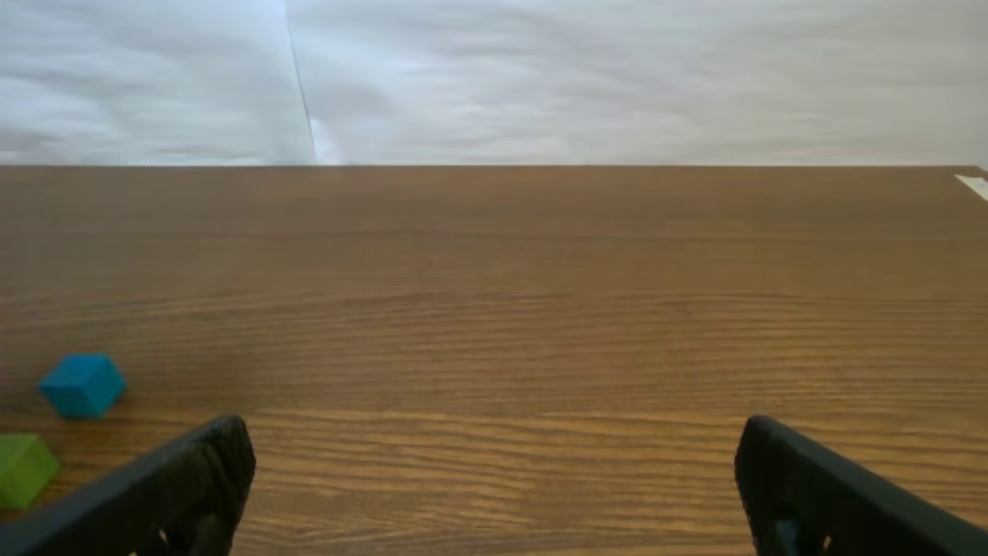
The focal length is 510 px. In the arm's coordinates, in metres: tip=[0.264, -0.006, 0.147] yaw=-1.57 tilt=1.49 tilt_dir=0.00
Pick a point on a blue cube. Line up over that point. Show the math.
Blue cube: at (81, 385)
Spot straight below the gripper: below the image
Gap right in the image ≈ -0.245 m
Gap up in the image ≈ 0.143 m
Image right, in the arm's axes = (cos(yaw), sin(yaw)) = (cos(-1.57), sin(-1.57)) = (0.001, -1.000)
Image up, in the arm's axes = (-sin(yaw), cos(yaw)) = (1.000, 0.001)
Move = gap right × image right + gap up × image up = -0.245 × (0.001, -1.000) + 0.143 × (1.000, 0.001) = (0.143, 0.245) m
Goal = tip + move = (0.264, -0.006) + (0.143, 0.245) = (0.407, 0.239) m
Distance to move = √(0.143² + 0.245²) = 0.284 m
Lined up already (within 0.02 m)? 0.284 ≥ 0.02, so no
